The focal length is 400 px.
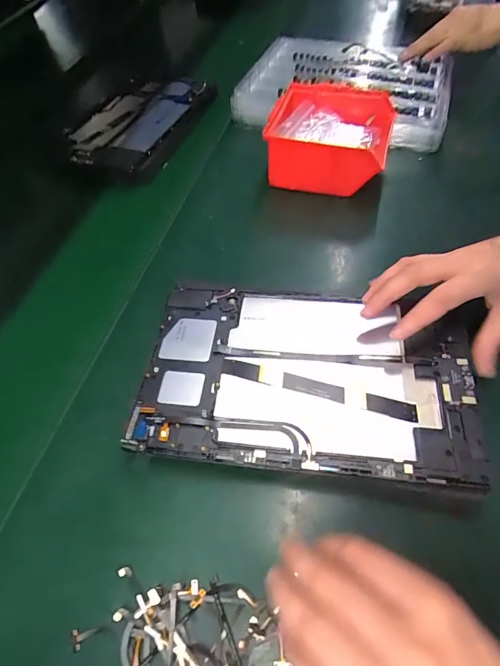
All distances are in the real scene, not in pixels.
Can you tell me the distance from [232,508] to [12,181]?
39.51 inches

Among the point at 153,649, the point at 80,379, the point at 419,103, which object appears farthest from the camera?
the point at 419,103

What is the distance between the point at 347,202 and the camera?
0.465 m

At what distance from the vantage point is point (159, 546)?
0.270 metres

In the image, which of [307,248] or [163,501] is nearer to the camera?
[163,501]

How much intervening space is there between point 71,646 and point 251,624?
0.356ft

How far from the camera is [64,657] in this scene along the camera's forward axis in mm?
238

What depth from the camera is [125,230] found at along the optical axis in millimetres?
500

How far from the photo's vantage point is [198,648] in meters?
0.234

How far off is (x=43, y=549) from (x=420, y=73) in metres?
0.713

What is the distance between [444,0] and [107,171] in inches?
28.80

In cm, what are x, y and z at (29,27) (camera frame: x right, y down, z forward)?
(-50.0, -69.2, 91.2)

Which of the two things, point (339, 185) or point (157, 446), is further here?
point (339, 185)

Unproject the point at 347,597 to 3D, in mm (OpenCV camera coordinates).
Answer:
(44, 119, 182)

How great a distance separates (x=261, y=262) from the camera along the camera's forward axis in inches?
17.22

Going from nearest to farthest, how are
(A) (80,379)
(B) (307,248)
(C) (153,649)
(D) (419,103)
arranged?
(C) (153,649), (A) (80,379), (B) (307,248), (D) (419,103)

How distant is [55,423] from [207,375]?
13.6cm

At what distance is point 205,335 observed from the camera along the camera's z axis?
0.339 metres

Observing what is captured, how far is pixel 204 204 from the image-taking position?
1.583ft

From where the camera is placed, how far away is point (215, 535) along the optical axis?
0.273 meters

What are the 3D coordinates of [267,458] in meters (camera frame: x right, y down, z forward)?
(0.012, 0.085, 0.273)

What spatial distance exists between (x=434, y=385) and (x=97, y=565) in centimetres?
26.3

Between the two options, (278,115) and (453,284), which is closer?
(453,284)
